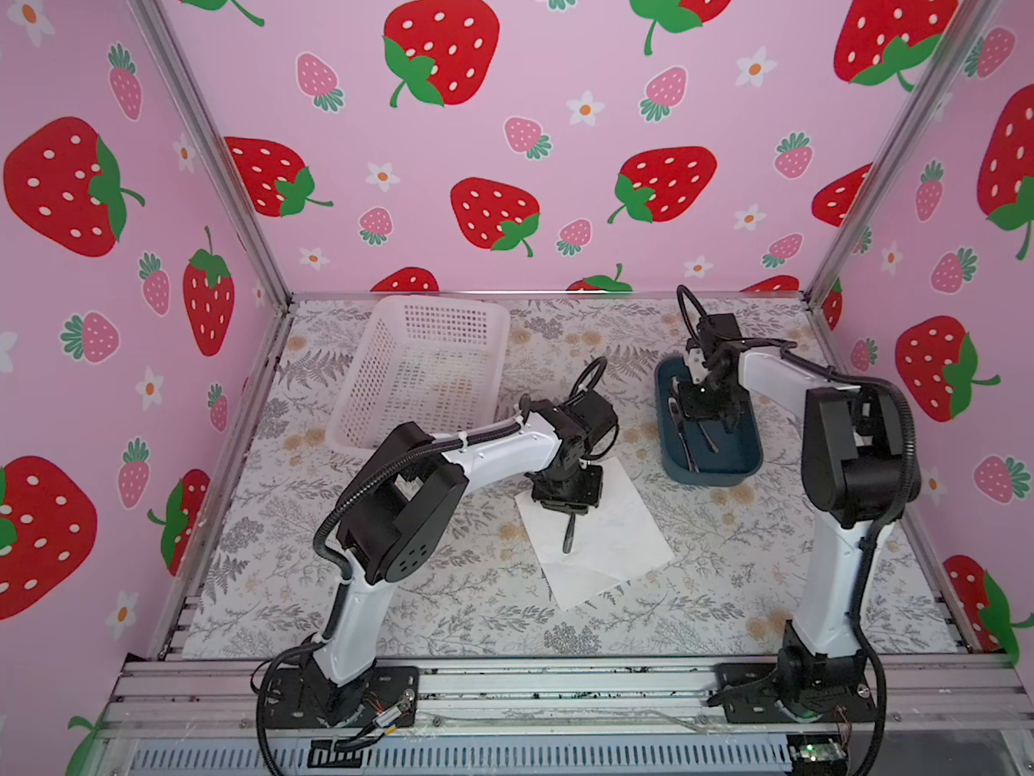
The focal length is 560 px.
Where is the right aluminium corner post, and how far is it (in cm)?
(892, 187), 103.6 cm
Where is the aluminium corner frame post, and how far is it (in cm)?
(275, 256), 119.4 cm
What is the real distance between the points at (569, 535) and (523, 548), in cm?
7.5
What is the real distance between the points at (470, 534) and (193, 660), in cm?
42.3
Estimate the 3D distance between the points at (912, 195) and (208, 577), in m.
1.32
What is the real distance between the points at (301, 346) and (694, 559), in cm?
85.1
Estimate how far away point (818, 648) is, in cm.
64.2
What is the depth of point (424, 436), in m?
0.55
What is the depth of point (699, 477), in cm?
96.5
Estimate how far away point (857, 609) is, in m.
0.61
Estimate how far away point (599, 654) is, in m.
0.79
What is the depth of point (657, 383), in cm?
102.5
